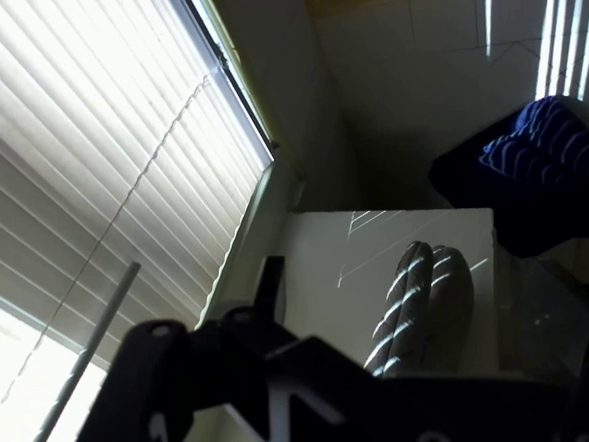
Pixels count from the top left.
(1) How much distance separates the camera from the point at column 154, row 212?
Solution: 19.1 inches
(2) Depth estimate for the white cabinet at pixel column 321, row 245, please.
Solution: 27.1 inches
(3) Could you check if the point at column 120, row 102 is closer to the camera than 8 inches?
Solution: no
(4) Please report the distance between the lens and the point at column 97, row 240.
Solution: 16.6 inches
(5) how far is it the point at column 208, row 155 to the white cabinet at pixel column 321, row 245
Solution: 8.8 inches
